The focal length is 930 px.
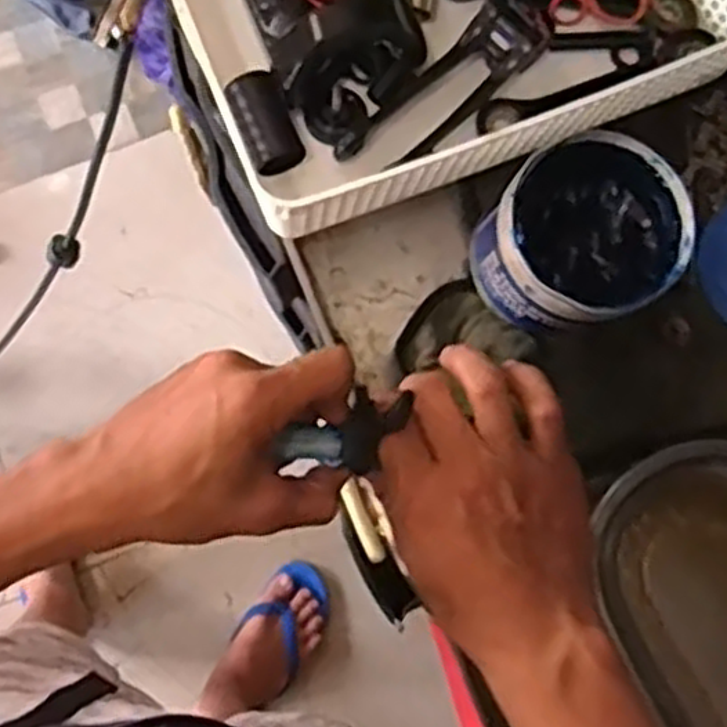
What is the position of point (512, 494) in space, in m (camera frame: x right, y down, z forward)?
(0.067, 0.058, 0.429)

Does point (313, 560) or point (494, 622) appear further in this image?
point (313, 560)

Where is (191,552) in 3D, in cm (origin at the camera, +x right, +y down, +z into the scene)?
(-25.2, 27.3, 138.2)

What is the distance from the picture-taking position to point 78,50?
1477 mm

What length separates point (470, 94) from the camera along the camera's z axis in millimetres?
562

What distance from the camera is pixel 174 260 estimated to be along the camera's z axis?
4.803 ft

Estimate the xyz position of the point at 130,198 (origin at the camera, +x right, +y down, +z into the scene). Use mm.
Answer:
(-363, -258, 1423)

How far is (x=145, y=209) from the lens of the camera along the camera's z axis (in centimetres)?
143.5

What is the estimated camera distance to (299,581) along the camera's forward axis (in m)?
1.359

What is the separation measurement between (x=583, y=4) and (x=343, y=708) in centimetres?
108.2

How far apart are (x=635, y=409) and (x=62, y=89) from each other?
1215mm

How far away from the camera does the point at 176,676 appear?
1.351 meters

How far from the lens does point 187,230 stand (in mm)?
1460

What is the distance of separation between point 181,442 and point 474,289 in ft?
0.786

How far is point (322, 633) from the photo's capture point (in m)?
1.374

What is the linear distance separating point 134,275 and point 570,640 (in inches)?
45.56

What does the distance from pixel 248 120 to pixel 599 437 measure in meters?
0.282

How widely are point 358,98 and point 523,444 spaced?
247 millimetres

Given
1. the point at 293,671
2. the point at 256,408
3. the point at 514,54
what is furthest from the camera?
the point at 293,671

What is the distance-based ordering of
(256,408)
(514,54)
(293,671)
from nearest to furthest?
(256,408), (514,54), (293,671)

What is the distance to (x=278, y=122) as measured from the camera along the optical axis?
0.535 m

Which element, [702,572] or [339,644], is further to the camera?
[339,644]

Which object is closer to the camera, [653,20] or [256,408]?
[256,408]
